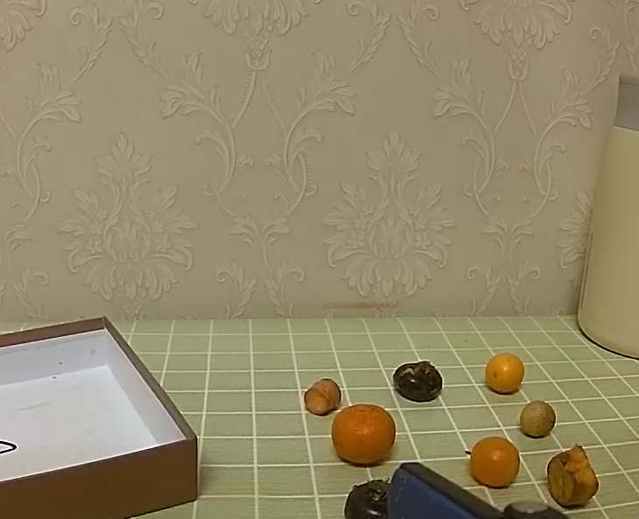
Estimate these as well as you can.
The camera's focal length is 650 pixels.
Prompt: What's the range from the camera to the point at (129, 238)?
Response: around 640mm

Prompt: For the log: distance between the point at (301, 225) and the point at (198, 18)?
Response: around 228mm

Prompt: Depth estimate for the point at (166, 354), please.
Response: around 571mm

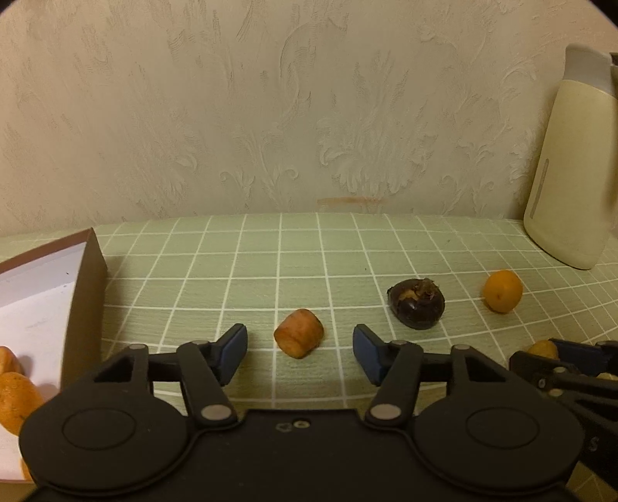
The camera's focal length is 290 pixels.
Prompt: What's the range from the camera to the point at (128, 180)?
Response: around 297mm

Prompt: For the log: distance between the point at (128, 180) and the point at (277, 65)?
Response: around 221mm

Prompt: Depth estimate for the point at (425, 331), please.
Response: around 178mm

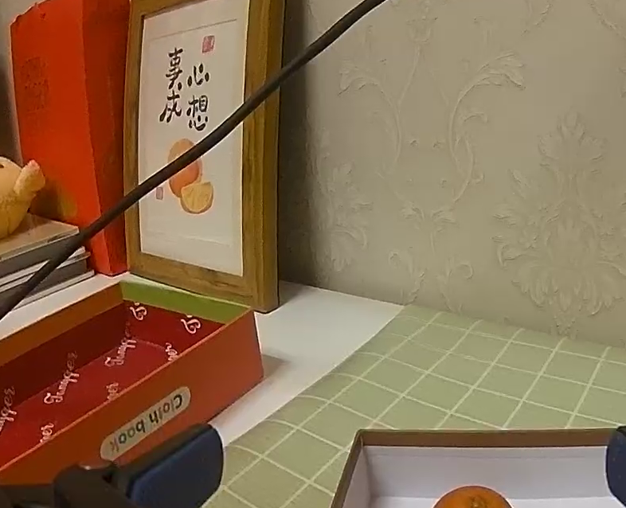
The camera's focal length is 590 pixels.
Prompt: What's the range from the camera to the point at (274, 343)?
Response: around 518mm

Prompt: For the log: distance between the point at (274, 343) and the point at (168, 12)?
Response: around 393mm

Prompt: Depth estimate for the point at (215, 173), please.
Response: around 601mm

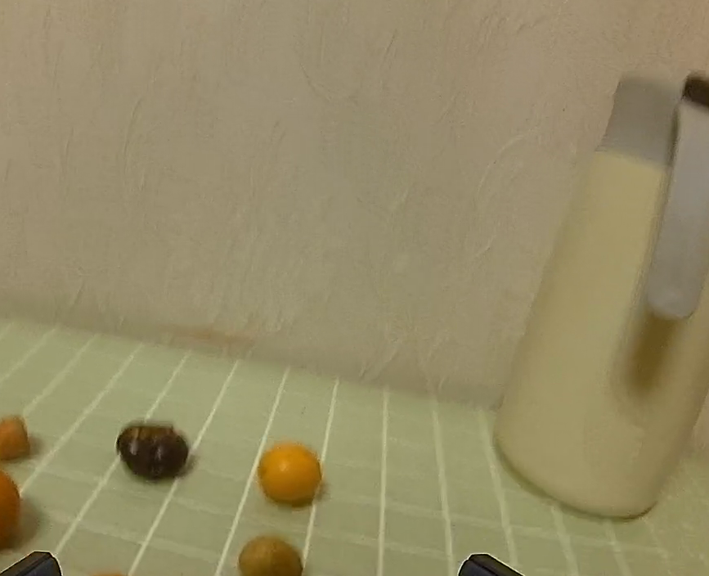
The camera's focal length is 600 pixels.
Prompt: What's the range from the camera to the point at (208, 230)?
Response: around 463mm

Prompt: For the log: distance between the point at (383, 522) and the point at (253, 353)?
Response: around 213mm

Prompt: Depth estimate for the point at (280, 199), please.
Response: around 455mm

